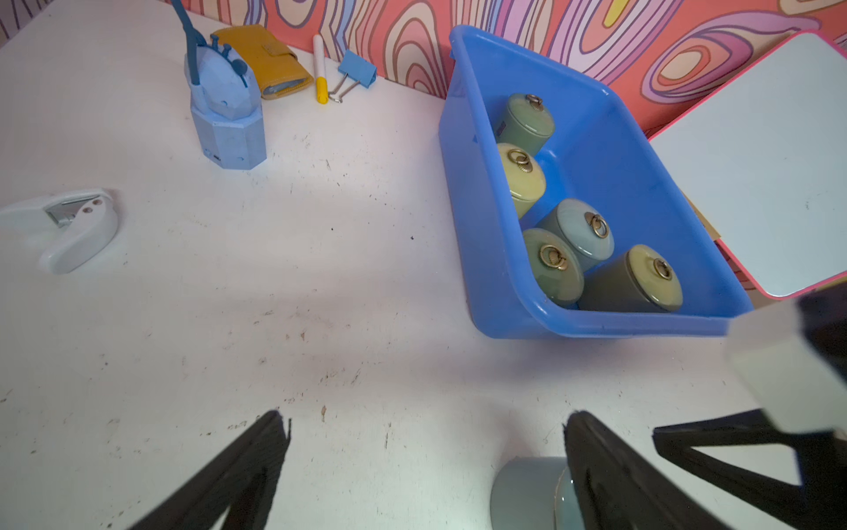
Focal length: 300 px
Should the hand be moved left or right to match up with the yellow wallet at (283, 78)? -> left
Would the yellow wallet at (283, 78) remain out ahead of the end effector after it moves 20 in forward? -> no
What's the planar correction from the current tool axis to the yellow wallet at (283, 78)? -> left: 7.0 in; up: 4.4 in
